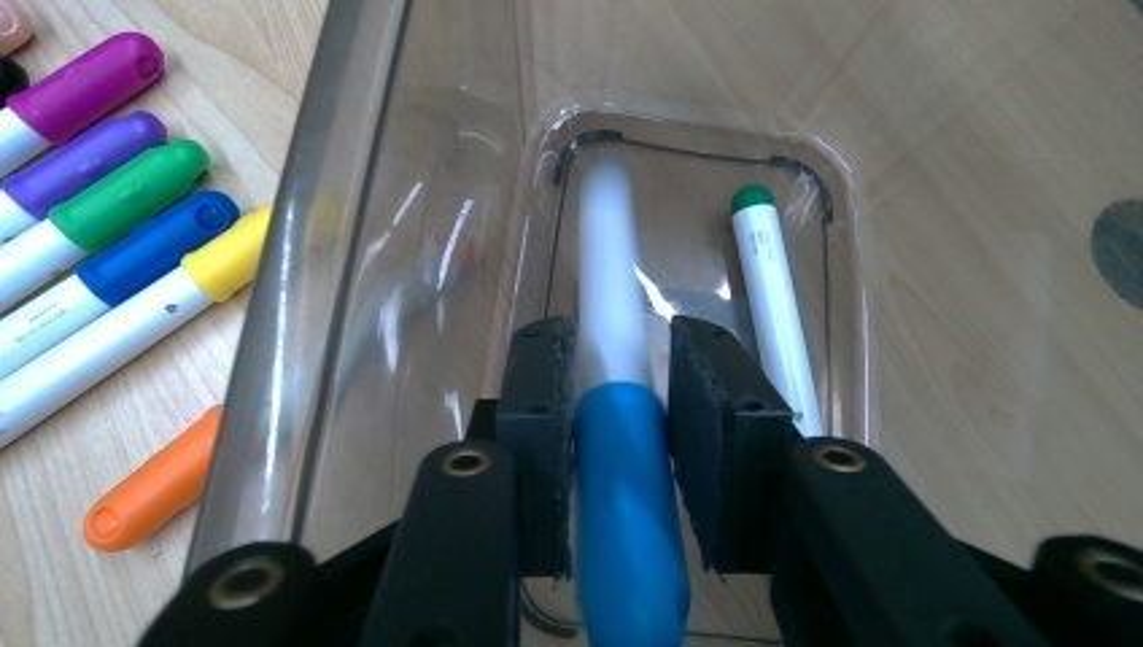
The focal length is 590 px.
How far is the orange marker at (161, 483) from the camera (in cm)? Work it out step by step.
Real size ≈ 1.6 cm
Endpoints: (146, 465), (182, 508)
Size in pixels = √((182 - 146)² + (508 - 465)²) = 56 px
Depth = focal length × real size / size in pixels = 590 × 1.6 / 56 = 16.9 cm
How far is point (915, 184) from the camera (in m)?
0.227
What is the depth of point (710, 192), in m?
0.217
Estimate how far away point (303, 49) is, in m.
0.218
